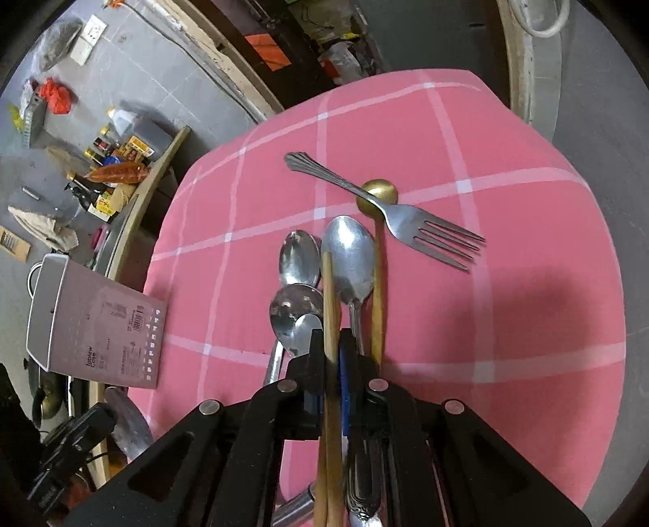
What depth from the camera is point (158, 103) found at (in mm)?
475

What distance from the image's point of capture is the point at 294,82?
106.5 centimetres

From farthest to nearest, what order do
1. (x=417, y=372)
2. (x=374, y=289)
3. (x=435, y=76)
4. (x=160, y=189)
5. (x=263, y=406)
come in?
(x=160, y=189), (x=435, y=76), (x=374, y=289), (x=417, y=372), (x=263, y=406)

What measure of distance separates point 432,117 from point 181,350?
29.9 centimetres

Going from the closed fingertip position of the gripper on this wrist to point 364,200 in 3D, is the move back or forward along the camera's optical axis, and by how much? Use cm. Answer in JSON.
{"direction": "forward", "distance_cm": 2.7}

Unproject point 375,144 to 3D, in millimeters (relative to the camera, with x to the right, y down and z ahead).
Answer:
(37, -96, 166)

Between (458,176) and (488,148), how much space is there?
0.107 ft

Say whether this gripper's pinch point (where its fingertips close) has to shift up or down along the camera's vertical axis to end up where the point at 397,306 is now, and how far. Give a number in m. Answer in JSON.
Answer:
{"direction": "up", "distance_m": 0.019}

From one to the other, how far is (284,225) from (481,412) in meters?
0.18

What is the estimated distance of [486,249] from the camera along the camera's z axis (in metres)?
0.11

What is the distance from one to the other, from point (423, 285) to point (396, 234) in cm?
3.5

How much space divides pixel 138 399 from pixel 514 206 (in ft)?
1.36

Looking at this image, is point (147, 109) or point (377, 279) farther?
point (147, 109)

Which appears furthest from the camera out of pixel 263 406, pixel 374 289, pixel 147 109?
pixel 147 109

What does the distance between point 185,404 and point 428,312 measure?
217mm

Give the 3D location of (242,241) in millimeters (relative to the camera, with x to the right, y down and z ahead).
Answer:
(-74, -29, 212)

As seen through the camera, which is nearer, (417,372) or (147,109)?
(417,372)

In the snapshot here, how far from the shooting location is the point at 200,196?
274 millimetres

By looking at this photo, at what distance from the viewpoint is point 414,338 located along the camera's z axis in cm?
11.2

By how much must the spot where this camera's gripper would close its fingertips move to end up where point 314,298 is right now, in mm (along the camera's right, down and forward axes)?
(-8, -22, 11)

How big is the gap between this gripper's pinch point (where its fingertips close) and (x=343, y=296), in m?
0.03

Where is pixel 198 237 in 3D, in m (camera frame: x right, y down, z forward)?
(-0.144, -0.041, 0.254)

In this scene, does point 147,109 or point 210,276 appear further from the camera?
point 147,109

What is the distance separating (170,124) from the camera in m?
0.56

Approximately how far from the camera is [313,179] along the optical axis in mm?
188

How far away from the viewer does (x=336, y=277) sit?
0.457 ft

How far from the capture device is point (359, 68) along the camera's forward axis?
1.06m
